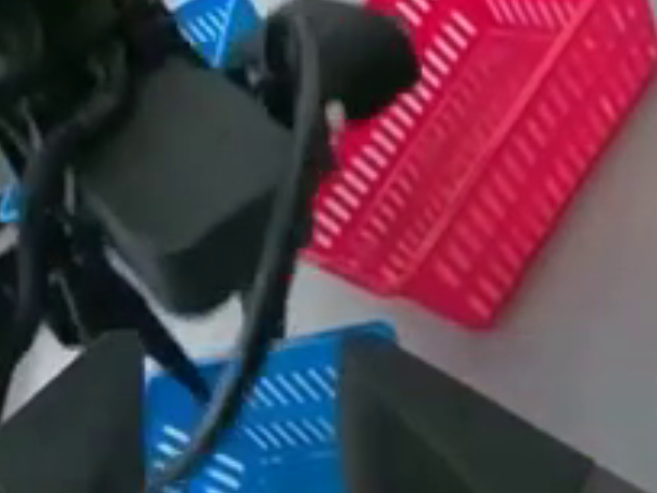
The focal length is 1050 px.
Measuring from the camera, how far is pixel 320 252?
1.424 feet

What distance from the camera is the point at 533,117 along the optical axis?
35.6 centimetres

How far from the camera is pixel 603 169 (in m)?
0.388

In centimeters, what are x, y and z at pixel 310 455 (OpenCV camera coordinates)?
(-0.8, 7.8, 39.8)

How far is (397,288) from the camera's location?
0.346 m

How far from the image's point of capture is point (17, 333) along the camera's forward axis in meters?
0.295

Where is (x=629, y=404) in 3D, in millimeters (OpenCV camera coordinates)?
(88, 47, 335)

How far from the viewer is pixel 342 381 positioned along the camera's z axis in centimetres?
10.2

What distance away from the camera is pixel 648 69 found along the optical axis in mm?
391

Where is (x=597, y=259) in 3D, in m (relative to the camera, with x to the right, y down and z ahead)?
(0.088, 0.004, 0.370)

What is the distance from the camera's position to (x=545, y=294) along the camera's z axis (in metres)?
0.374

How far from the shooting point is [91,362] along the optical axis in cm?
9.5
